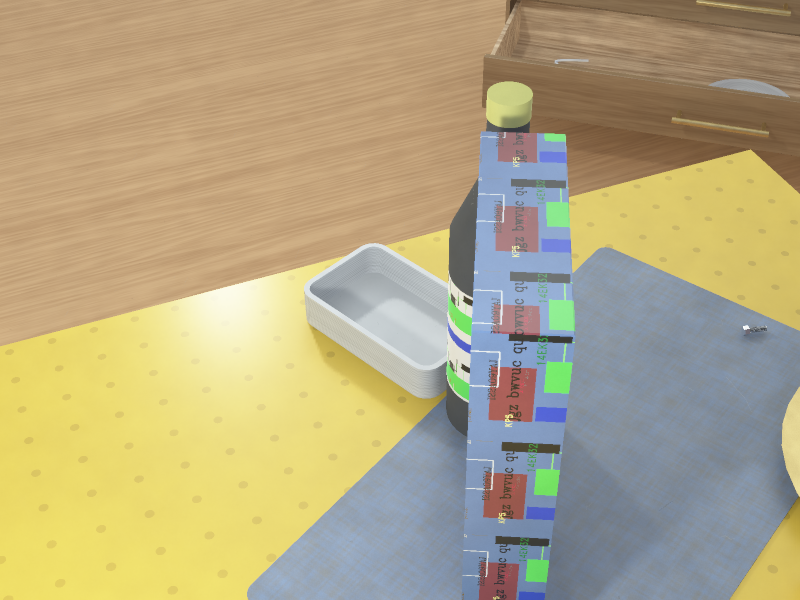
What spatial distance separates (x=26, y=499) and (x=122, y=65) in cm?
186.1

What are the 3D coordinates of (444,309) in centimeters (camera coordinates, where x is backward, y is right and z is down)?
(-105.3, 4.0, 0.8)

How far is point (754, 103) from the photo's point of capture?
2.052 m

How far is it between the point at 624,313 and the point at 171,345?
0.404 metres

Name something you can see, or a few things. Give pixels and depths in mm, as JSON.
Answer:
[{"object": "box", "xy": [517, 364], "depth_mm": 620}]

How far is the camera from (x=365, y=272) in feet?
3.590

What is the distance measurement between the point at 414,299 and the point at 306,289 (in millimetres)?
102

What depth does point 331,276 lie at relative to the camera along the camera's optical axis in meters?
1.058

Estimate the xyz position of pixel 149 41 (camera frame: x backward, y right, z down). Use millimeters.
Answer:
(-2691, -572, -591)

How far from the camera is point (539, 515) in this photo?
70.2cm

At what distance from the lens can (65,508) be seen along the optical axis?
2.959ft

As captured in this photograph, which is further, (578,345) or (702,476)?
(578,345)

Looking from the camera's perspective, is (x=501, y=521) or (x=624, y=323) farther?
(x=624, y=323)

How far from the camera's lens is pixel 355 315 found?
1.054 metres

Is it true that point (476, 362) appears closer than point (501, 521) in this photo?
Yes

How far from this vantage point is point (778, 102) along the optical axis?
2.037 metres

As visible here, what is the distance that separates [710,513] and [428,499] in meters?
0.213

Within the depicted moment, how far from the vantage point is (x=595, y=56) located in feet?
7.736
